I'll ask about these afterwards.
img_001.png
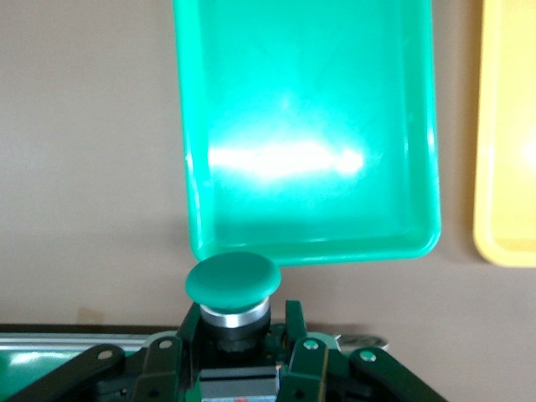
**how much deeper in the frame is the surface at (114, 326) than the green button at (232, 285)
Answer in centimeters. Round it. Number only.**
23

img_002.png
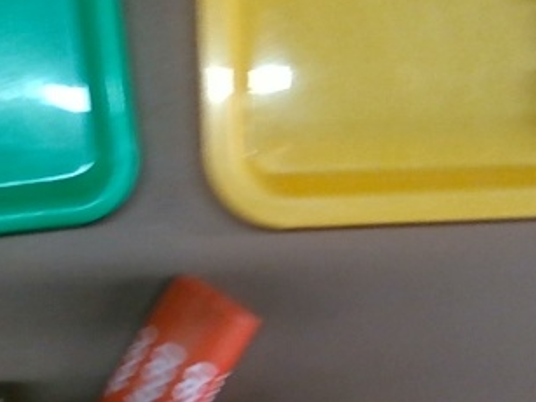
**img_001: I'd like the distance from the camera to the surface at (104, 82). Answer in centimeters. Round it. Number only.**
34

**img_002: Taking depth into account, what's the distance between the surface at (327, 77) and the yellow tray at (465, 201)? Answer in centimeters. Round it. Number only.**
9

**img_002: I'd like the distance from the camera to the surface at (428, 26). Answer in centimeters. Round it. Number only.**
35

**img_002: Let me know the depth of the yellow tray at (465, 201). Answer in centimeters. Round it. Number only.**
34

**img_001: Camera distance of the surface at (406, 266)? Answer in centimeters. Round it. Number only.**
35

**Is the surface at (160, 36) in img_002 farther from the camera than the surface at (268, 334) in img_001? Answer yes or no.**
Yes.

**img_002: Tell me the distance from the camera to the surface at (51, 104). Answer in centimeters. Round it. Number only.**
32

